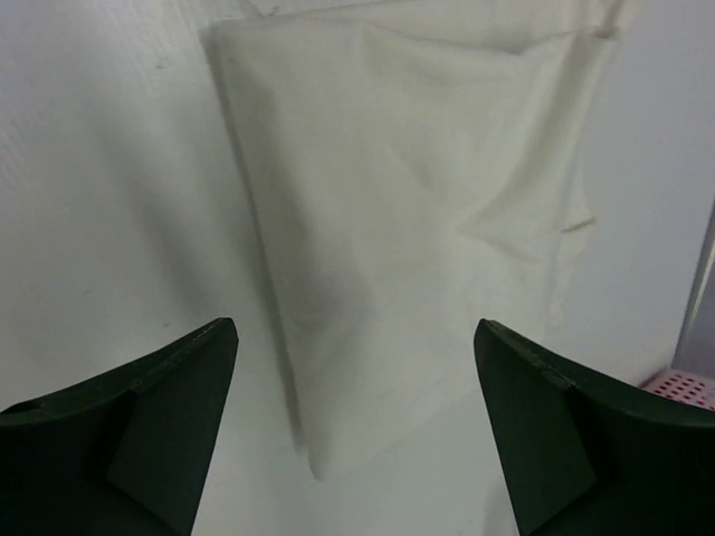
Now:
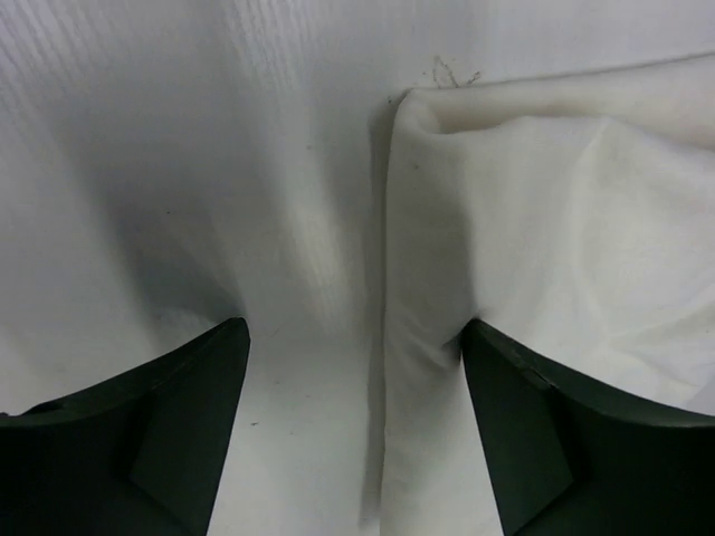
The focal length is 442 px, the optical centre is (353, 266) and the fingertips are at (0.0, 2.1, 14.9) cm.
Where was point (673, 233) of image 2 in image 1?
[442, 106]
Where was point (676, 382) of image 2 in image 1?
[524, 261]
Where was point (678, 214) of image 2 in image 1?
[438, 89]
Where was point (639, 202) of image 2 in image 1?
[406, 82]
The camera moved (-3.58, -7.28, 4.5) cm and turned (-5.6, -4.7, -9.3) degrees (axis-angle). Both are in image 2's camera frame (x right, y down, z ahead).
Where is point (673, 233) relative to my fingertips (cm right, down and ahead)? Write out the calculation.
In image 1: (442, 106)
Lens distortion: small
Without the rotation = (442, 106) rotated by (5.6, 4.7, 9.3) degrees = (515, 72)
Parallax in y = 72 − 233 = -161 px
Pixels from centre = 72 − 266 = -194 px
Depth = (focal length × move down − pixels from centre × move ahead) ÷ parallax = (442 × (-7.28) − (-194) × 4.5) ÷ (-161) = (-3217.76 − (-873)) ÷ (-161) = -2344.76 ÷ (-161) = 14.6 cm
Right of the camera = (x − centre x) × depth ÷ focal length = (673 − 353) × 14.6 ÷ 442 = 10.6 cm
Down from the camera = (y − centre y) × depth ÷ focal length = (233 − 266) × 14.6 ÷ 442 = -1.1 cm
From the fingertips = (right, down, depth) − fingertips = (10.6, -1.1, 14.6) − (0.0, 2.1, 14.9) = (10.6, -3.2, -0.3) cm
Between the fingers? no
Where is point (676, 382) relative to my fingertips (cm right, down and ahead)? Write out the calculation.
In image 1: (524, 261)
Lens distortion: small
Without the rotation = (524, 261) rotated by (5.6, 4.7, 9.3) degrees = (570, 249)
Parallax in y = 249 − 382 = -133 px
Pixels from centre = 249 − 266 = -17 px
Depth = (focal length × move down − pixels from centre × move ahead) ÷ parallax = (442 × (-7.28) − (-17) × 4.5) ÷ (-133) = (-3217.76 − (-76.5)) ÷ (-133) = -3141.26 ÷ (-133) = 23.6 cm
Right of the camera ≈ 17.5 cm
Down from the camera ≈ 6.3 cm
From the fingertips = (right, down, depth) − fingertips = (17.5, 6.3, 23.6) − (0.0, 2.1, 14.9) = (17.5, 4.2, 8.7) cm
Between the fingers? no
